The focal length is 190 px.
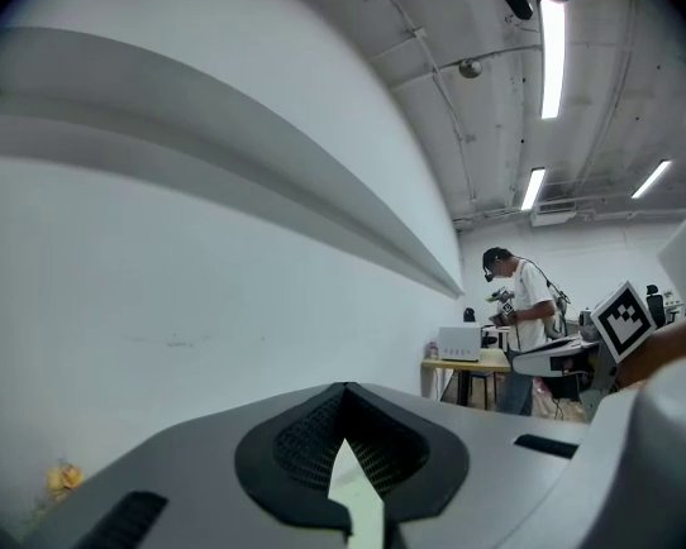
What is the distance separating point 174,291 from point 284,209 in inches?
13.55

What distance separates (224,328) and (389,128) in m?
1.272

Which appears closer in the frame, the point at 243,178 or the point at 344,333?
the point at 243,178

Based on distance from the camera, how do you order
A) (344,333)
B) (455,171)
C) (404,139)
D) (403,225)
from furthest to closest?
(455,171), (404,139), (403,225), (344,333)

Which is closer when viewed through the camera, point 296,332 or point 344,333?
point 296,332

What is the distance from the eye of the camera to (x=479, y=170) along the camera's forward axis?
2.555 metres

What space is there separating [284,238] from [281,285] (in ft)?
0.419

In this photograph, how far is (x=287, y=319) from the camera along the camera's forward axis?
0.470 meters

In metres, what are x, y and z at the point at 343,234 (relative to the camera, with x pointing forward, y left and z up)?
(0.719, -0.002, 0.152)

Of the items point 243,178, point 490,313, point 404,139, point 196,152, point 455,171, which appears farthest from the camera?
point 490,313

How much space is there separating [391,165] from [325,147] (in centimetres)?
53.2

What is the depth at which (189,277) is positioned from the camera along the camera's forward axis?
0.998ft

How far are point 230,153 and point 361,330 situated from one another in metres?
0.706

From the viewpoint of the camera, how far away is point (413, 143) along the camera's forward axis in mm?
1545

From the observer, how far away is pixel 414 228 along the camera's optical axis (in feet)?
3.075

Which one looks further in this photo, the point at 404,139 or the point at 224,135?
the point at 404,139

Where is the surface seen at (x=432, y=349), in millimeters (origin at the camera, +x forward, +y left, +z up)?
(1368, -711, -594)

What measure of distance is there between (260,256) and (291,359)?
27.4 centimetres

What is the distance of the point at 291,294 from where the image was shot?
49.2 cm

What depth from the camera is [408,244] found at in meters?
1.069

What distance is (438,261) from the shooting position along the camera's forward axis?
1396mm

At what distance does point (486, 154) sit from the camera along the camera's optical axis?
2.243 meters

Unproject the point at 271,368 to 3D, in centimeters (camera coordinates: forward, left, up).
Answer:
(40.6, 17.0, -22.3)
